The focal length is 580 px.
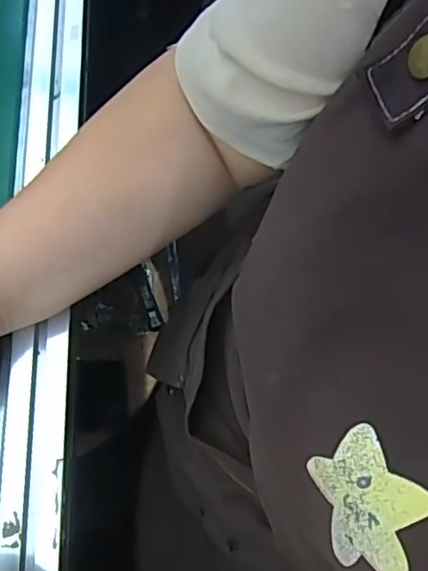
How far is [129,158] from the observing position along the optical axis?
13.92 inches

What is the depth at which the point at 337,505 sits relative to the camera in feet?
0.891

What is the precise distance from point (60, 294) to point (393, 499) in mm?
224

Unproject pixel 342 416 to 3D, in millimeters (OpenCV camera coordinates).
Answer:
(57, 62, 276)

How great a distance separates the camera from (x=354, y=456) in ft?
0.874

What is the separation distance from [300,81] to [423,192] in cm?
10.5

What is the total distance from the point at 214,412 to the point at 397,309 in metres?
0.172

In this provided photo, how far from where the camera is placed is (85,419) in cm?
55.3

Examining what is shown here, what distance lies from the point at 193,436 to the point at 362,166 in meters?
0.210

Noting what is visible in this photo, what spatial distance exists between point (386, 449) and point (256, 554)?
0.613 ft

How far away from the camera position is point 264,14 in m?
0.312

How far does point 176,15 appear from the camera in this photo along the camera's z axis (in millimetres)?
1509

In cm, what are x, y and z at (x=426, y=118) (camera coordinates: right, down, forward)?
(7.9, -6.2, 24.5)

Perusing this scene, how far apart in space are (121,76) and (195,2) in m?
0.247

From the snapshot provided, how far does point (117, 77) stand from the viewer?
151.6 cm

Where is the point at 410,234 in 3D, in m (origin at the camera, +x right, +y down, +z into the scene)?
(0.077, -0.019, 0.254)

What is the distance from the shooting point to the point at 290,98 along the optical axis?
1.077 ft

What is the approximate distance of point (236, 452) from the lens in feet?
1.284
